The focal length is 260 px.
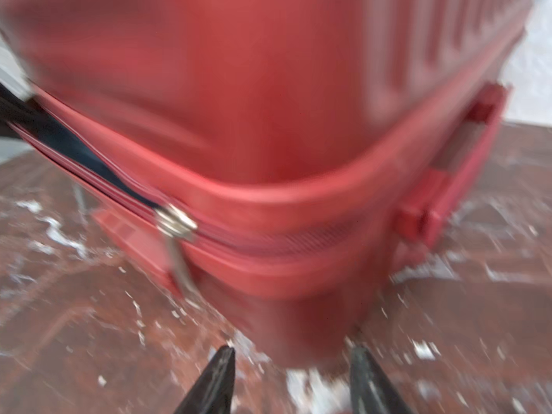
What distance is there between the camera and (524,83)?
36.2 cm

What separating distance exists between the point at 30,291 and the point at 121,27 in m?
0.293

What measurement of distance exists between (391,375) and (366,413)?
11.1 cm

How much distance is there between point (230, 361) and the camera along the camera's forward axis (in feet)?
0.281

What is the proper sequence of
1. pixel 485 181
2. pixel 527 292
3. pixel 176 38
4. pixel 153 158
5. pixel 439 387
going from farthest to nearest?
1. pixel 485 181
2. pixel 527 292
3. pixel 439 387
4. pixel 153 158
5. pixel 176 38

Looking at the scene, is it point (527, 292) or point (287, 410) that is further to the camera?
point (527, 292)

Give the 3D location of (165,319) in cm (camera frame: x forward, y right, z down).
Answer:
(21.8, -8.9, 8.5)

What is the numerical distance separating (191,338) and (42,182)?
39.2 centimetres

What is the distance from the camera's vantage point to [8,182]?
439 millimetres

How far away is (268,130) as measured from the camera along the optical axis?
0.063m

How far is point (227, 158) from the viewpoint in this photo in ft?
0.235

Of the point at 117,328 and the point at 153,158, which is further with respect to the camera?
the point at 117,328

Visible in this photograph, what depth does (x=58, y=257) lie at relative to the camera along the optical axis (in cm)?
29.2

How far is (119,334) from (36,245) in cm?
18.5

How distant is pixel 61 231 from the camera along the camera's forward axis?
1.063ft

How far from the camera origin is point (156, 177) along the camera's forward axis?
0.336 feet

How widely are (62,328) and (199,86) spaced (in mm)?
256

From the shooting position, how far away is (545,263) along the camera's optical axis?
0.671 ft

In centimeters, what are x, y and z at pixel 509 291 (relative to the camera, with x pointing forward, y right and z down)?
(19.3, 18.2, 6.1)

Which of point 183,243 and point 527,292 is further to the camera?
point 527,292

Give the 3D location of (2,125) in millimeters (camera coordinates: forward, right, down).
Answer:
(254, -251, -70)

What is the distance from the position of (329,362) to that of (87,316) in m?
0.204

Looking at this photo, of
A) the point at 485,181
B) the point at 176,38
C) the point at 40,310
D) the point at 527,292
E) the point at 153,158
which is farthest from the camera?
the point at 485,181
